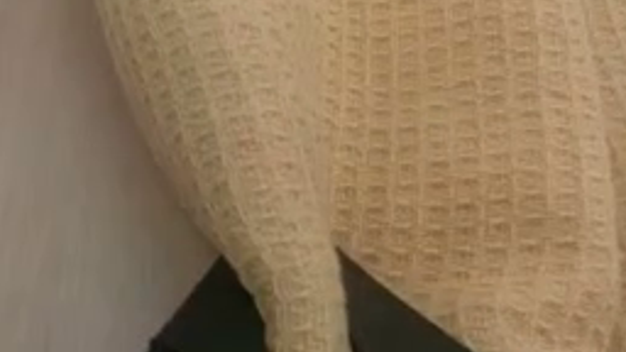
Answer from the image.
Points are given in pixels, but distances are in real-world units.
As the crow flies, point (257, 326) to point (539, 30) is 3.0 in.
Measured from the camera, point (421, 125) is 4.8 in away.
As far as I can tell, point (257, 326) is 3.1 in from the camera.
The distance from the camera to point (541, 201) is 4.6 in.
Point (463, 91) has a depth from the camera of 4.9 in.
